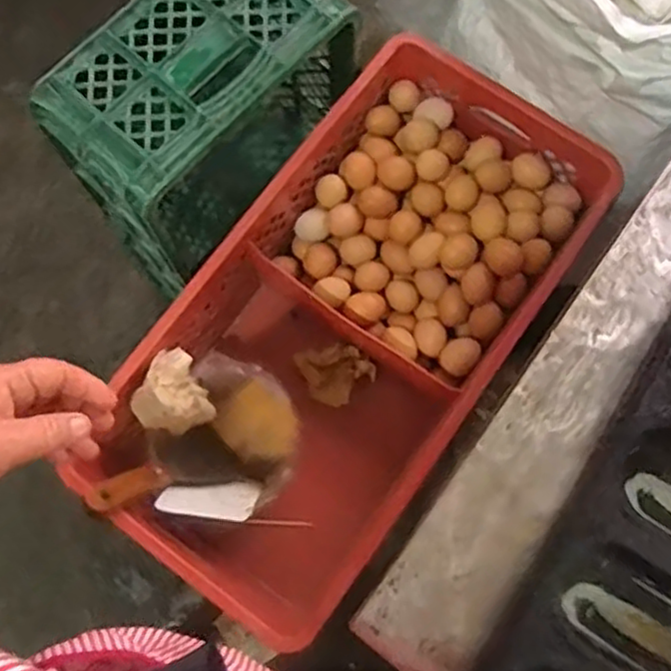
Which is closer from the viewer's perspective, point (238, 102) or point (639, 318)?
point (639, 318)

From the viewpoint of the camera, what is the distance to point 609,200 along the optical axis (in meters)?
0.821

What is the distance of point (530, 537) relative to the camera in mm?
536

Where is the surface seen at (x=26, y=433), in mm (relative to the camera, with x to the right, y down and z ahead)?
(-166, 53, 382)

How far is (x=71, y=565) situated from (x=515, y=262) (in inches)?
36.16

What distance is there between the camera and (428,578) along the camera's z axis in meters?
0.531

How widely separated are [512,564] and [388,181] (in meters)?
0.505

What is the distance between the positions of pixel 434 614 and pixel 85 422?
28.6 centimetres

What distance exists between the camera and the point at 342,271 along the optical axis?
0.926m

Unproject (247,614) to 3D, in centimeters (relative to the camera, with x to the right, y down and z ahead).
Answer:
(-8.7, 27.5, 70.0)

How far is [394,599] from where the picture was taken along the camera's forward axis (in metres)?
0.529

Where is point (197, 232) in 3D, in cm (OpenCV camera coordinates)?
(-20.6, -15.4, 106.0)

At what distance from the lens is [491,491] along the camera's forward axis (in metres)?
0.549

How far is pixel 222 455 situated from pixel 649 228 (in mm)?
519

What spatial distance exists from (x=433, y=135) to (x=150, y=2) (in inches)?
14.44

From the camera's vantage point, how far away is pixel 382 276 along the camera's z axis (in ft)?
2.949

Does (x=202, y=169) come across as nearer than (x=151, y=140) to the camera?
No

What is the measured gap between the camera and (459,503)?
0.549m

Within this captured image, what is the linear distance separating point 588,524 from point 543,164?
532mm

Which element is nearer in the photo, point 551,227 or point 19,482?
point 551,227

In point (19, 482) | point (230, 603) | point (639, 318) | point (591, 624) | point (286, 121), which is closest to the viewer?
point (591, 624)

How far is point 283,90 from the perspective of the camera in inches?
40.35

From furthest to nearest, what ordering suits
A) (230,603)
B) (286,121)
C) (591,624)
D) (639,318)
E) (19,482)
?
(19,482) > (286,121) > (230,603) > (639,318) > (591,624)
